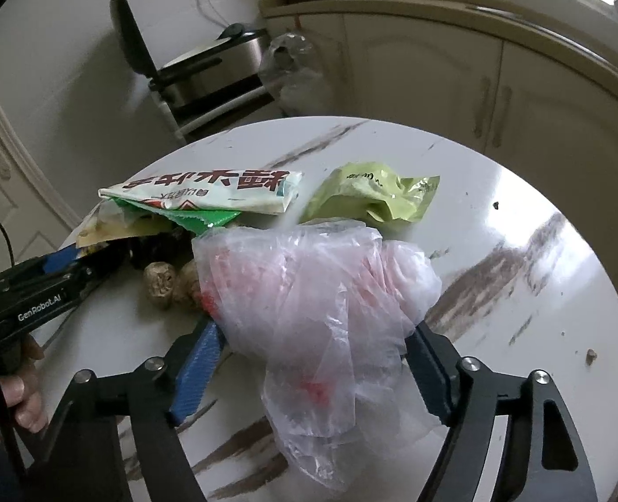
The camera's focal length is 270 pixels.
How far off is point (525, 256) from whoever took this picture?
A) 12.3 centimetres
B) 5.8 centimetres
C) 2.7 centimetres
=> A
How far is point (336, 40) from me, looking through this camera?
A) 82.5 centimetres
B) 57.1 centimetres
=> B
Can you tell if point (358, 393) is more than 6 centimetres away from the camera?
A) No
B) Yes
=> B
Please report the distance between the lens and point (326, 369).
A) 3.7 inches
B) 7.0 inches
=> A
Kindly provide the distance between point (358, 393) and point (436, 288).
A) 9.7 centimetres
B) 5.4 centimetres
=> B
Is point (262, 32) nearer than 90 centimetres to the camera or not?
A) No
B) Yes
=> B
